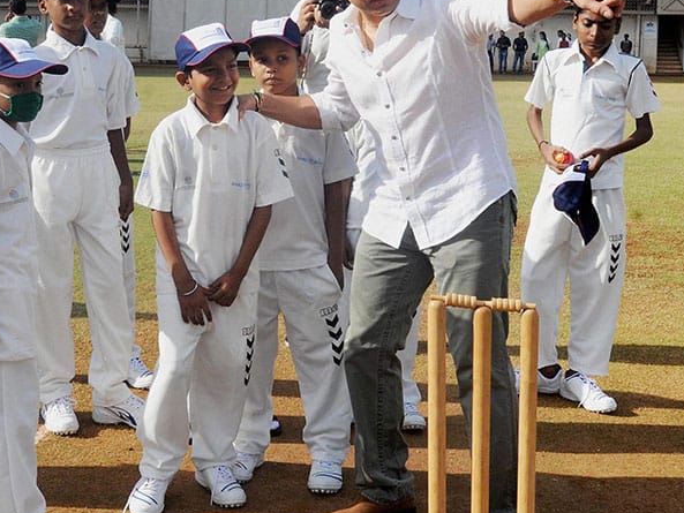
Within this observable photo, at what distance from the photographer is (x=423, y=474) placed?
5.83 metres

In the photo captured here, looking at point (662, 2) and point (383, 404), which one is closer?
point (383, 404)

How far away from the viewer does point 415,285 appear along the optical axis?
5.01m

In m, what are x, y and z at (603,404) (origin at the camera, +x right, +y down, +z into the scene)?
(1.46, 0.82, 6.84)

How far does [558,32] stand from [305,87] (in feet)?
133

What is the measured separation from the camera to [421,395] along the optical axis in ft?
23.3

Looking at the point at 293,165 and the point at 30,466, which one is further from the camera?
the point at 293,165

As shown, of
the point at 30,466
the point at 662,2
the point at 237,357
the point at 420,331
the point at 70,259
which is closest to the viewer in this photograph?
the point at 30,466

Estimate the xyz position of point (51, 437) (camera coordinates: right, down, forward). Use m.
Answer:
(-1.52, 0.95, 6.22)

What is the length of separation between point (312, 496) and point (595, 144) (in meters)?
2.91

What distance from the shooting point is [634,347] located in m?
8.23

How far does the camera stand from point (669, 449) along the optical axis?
6292 mm

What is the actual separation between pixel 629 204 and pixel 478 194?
9.89 metres

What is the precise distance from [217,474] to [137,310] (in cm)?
369

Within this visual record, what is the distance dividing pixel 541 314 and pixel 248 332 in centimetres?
230

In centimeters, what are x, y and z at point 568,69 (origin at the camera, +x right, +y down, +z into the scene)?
(136, -113, 731)

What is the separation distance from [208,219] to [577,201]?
1615 mm

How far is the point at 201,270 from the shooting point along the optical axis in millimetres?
5380

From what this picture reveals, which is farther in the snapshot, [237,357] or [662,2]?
[662,2]

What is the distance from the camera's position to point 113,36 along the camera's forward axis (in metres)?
15.2

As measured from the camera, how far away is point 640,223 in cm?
1300

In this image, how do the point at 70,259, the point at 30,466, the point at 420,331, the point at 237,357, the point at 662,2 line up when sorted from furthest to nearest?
1. the point at 662,2
2. the point at 420,331
3. the point at 70,259
4. the point at 237,357
5. the point at 30,466

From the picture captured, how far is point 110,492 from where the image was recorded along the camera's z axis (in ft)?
18.0
